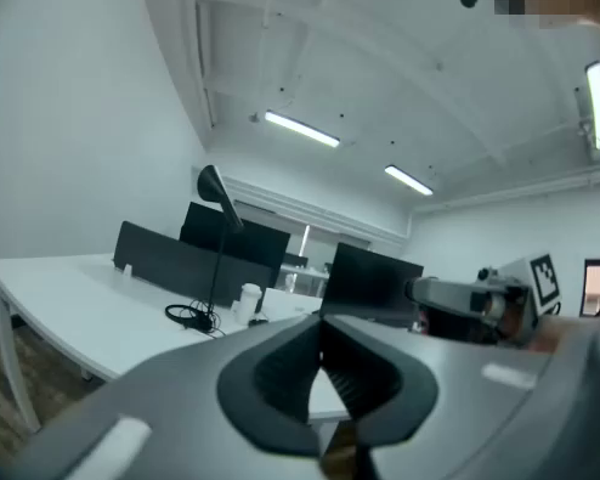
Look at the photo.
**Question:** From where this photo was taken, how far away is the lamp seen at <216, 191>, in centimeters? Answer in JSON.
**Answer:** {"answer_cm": 68.5}

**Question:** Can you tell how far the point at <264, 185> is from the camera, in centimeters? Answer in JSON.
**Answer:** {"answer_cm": 363.5}

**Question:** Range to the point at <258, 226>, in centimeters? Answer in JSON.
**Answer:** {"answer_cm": 108.1}

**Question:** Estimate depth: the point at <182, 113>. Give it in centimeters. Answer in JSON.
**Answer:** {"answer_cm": 196.3}

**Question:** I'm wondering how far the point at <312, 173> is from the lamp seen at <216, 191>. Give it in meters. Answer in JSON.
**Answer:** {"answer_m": 3.508}

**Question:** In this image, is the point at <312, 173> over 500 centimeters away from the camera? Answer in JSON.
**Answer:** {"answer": false}

